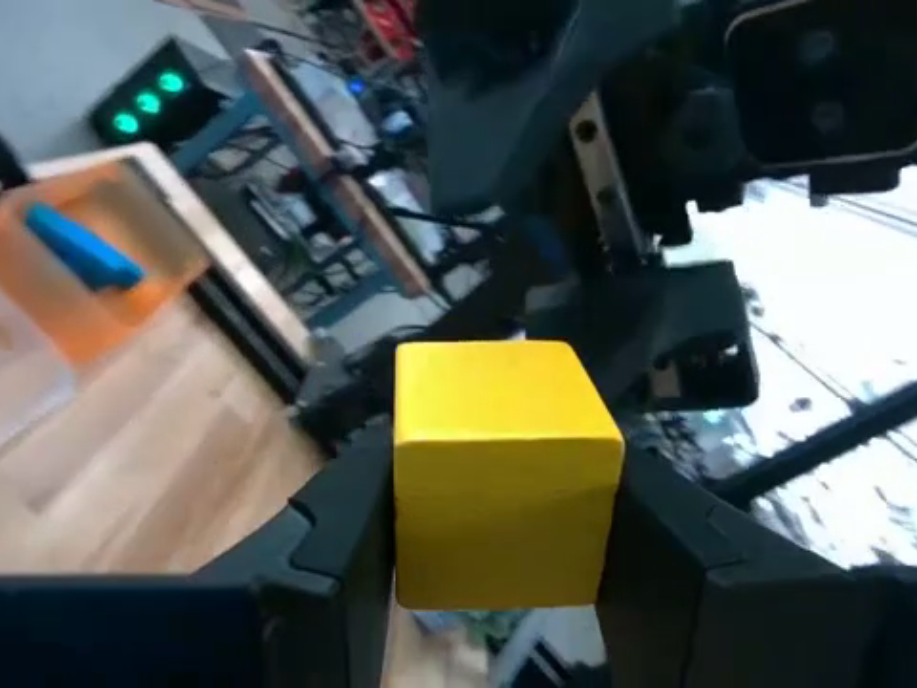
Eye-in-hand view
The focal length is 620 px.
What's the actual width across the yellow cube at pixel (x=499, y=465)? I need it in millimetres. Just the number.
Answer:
30
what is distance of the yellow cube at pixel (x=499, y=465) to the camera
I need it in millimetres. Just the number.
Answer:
83
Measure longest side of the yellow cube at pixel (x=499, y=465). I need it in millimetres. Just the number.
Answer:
43
